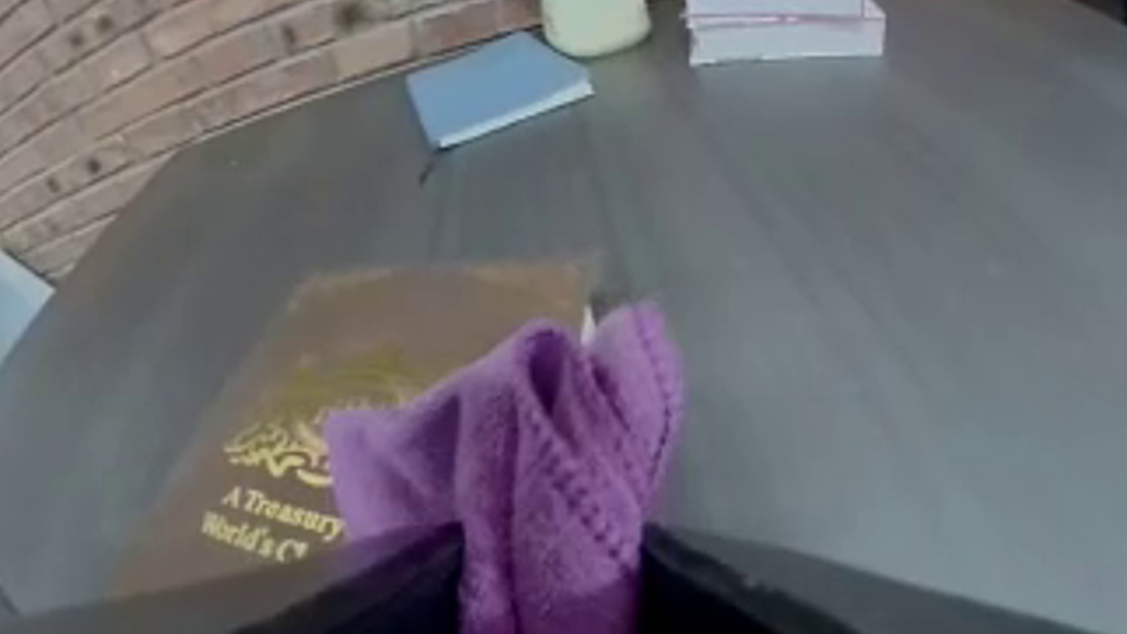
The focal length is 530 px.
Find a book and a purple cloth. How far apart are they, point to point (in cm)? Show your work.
Book: pixel (509, 82), depth ≈ 48.5 cm
Purple cloth: pixel (540, 450), depth ≈ 9.3 cm
Gap in the image plane ≈ 21.9 cm
Depth gap = 48.5 - 9.3 = 39.2 cm
Straight-line distance = √(gap in the image plane² + depth gap²) = √(21.9² + 39.2²) = 44.9 cm
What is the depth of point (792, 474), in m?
0.171
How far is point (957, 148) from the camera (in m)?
0.281
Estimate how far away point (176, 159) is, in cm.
65.5
